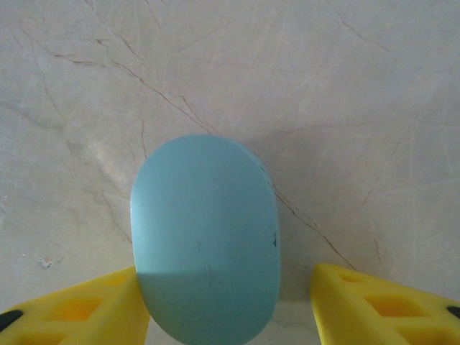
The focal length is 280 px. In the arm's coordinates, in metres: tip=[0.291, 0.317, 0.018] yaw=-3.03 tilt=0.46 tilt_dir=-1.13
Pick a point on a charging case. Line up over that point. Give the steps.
Charging case: pixel (205, 244)
Where the gripper would land: (231, 280)
Gap right in the image ≈ -0.003 m
Gap up in the image ≈ 0.017 m
Image right, in the arm's axes = (cos(yaw), sin(yaw)) = (cos(-3.03), sin(-3.03)) = (-0.994, -0.111)
Image up, in the arm's axes = (-sin(yaw), cos(yaw)) = (0.111, -0.994)
Move = gap right × image right + gap up × image up = -0.003 × (-0.994, -0.111) + 0.017 × (0.111, -0.994) = (0.005, -0.017) m
Goal = tip + move = (0.291, 0.317) + (0.005, -0.017) = (0.296, 0.300) m
Distance to move = √(0.005² + (-0.017)²) = 0.018 m
Already lined up (within 0.02 m)? 0.018 < 0.02, so yes
